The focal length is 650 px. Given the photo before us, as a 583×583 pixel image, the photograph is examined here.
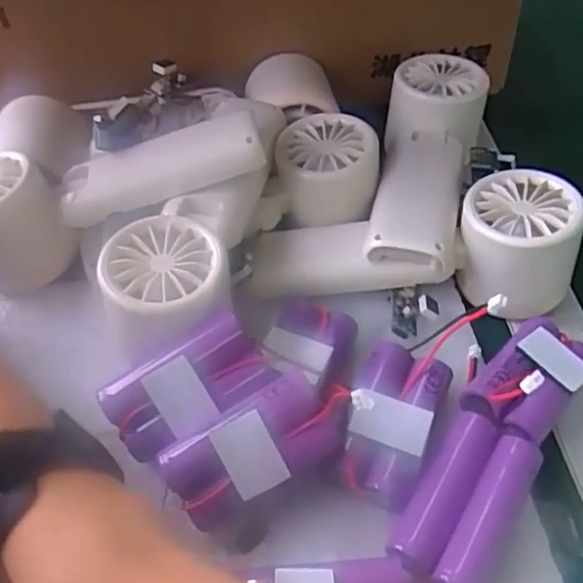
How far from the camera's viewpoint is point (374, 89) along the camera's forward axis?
43.8cm

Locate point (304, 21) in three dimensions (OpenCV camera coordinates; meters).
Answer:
(0.010, -0.225, 0.541)

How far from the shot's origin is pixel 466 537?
243 mm

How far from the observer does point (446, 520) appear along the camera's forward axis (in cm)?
24.5

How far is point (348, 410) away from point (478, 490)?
57 millimetres

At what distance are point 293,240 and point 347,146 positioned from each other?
0.06 meters

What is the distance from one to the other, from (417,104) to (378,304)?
0.13 meters

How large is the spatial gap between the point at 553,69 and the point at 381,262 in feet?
1.74

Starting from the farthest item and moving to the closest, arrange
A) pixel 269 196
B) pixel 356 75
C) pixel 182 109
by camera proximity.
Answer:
pixel 356 75 → pixel 182 109 → pixel 269 196

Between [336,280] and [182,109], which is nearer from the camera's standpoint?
[336,280]

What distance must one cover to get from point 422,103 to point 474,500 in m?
0.23

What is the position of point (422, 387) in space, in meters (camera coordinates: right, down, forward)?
(0.055, 0.041, 0.277)

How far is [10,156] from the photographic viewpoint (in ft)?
1.06

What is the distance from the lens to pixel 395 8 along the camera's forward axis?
0.54 metres

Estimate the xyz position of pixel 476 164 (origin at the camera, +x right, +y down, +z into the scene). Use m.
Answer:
(0.097, -0.067, 0.347)

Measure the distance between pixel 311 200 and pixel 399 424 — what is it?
0.419 feet

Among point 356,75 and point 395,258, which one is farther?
point 356,75

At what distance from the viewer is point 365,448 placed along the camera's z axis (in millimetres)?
260

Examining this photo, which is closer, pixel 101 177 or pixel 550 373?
pixel 550 373

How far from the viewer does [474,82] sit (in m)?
0.38

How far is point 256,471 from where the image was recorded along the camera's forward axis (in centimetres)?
24.5

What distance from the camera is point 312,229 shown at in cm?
34.4

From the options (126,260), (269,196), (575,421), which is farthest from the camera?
(269,196)
